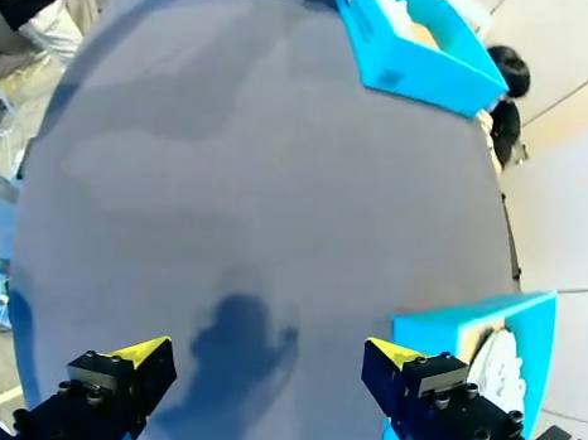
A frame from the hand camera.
How far away does the point at 471,96 sit from the point where this was shot?
42.6 cm
Tell me the distance from the viewpoint to the dark tabletop near 229,188.
35.7 cm
Depth to the point at 297,305, please.
33.6 cm
Which is farther out, the point at 305,306 or the point at 135,58?
The point at 135,58
